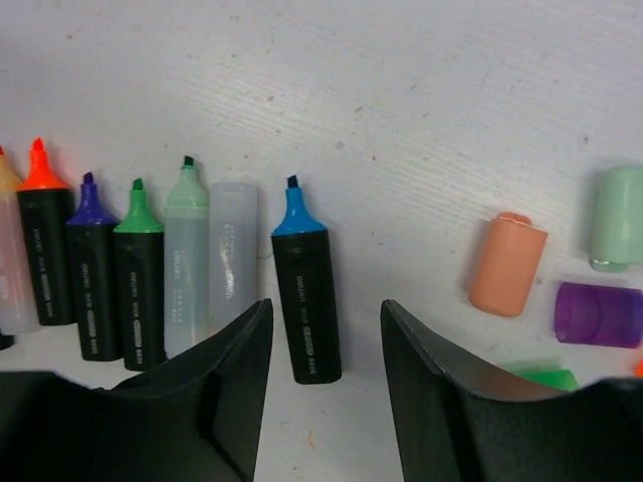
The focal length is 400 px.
the orange cap at column 514, row 245 sideways correction = 8 centimeters right
the black highlighter pen at column 299, row 240 forward distance from tips along the tool axis = 4 centimeters
left or right from the jaws to the black highlighter pen at column 299, row 240 = left
